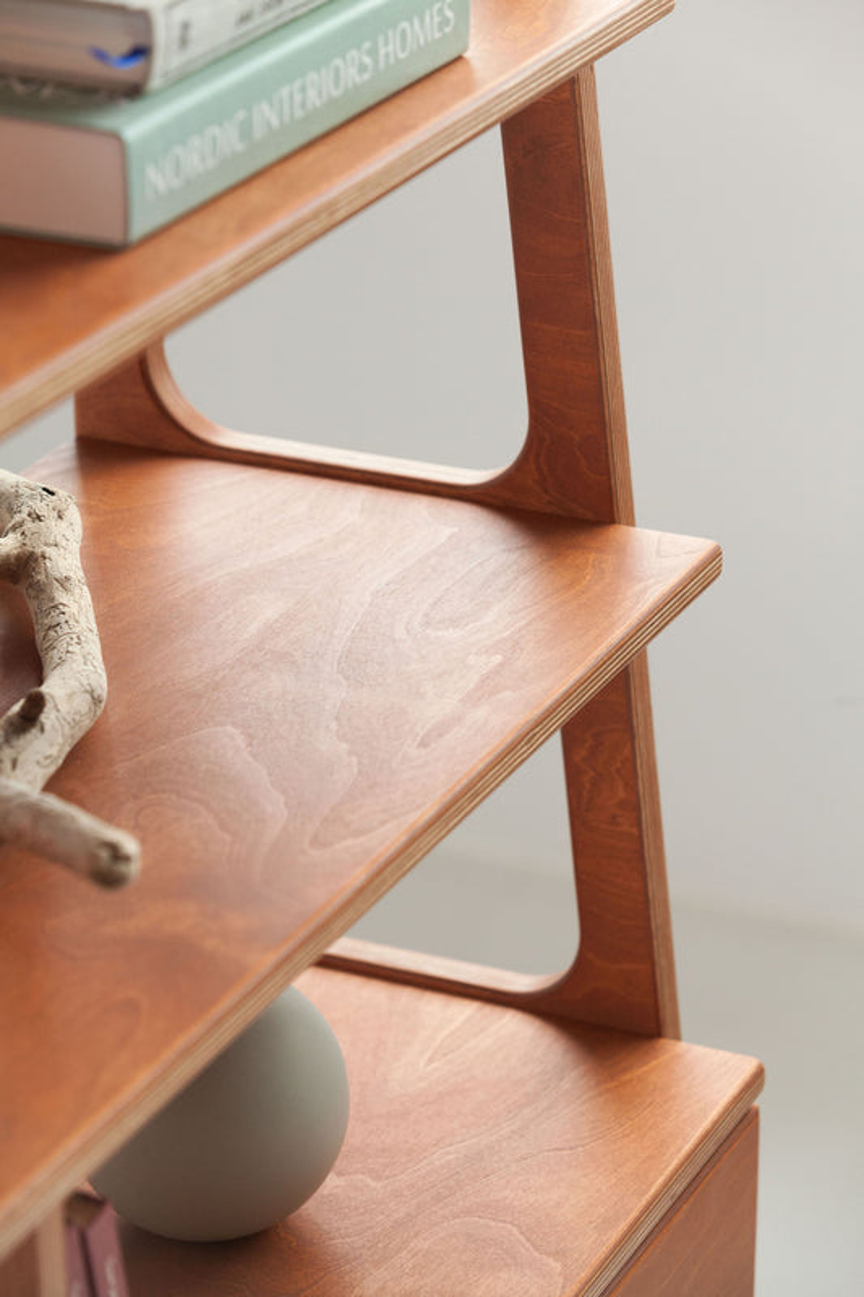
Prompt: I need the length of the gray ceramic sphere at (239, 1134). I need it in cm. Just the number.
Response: 16

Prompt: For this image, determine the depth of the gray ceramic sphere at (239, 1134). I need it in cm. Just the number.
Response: 176

